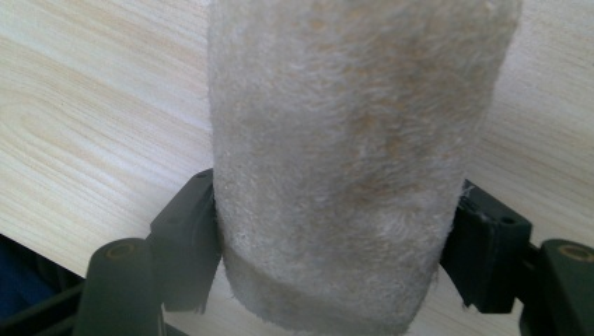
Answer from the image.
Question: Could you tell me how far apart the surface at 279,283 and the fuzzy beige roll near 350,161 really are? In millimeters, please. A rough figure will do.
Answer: 35

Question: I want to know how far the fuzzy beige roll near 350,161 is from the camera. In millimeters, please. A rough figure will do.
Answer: 54

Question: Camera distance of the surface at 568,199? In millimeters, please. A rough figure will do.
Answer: 105

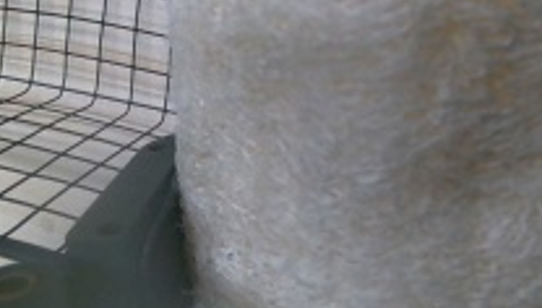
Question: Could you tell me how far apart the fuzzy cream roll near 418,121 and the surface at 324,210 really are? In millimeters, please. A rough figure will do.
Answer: 14

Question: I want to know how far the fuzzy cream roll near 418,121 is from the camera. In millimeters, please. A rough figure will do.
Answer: 54

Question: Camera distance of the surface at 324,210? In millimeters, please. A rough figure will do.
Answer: 61

